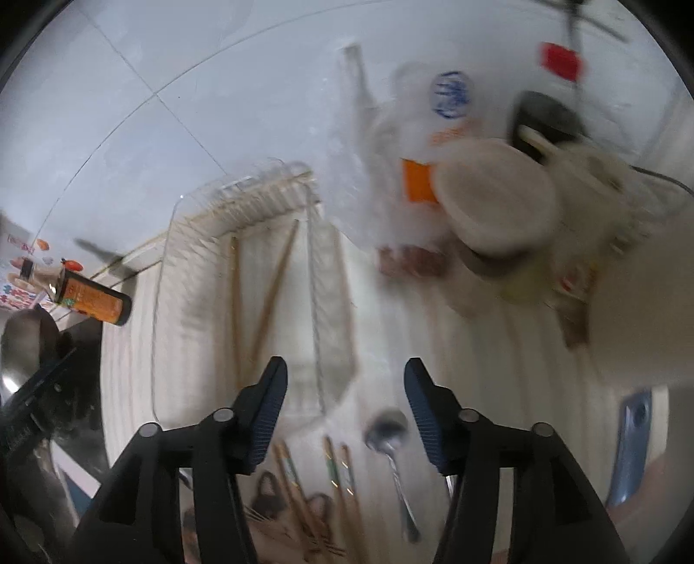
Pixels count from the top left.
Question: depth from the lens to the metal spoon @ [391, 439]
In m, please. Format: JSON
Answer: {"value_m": 0.233}

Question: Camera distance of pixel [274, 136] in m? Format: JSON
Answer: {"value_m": 0.242}

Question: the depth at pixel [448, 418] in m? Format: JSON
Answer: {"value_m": 0.074}

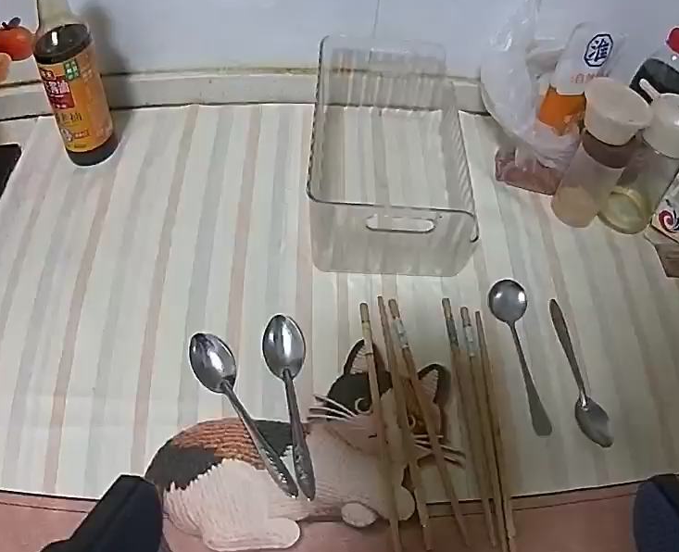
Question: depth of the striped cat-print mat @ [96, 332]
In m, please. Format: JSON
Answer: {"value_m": 0.504}

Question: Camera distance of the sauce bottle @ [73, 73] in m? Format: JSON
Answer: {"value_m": 0.515}

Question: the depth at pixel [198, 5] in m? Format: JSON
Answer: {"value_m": 0.580}

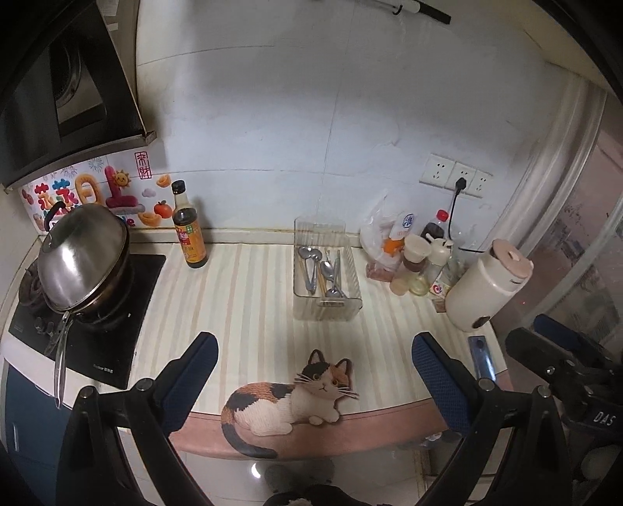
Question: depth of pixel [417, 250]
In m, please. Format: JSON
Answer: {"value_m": 0.528}

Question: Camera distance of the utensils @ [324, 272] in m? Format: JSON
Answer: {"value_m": 0.653}

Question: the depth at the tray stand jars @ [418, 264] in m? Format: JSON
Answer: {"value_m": 0.552}

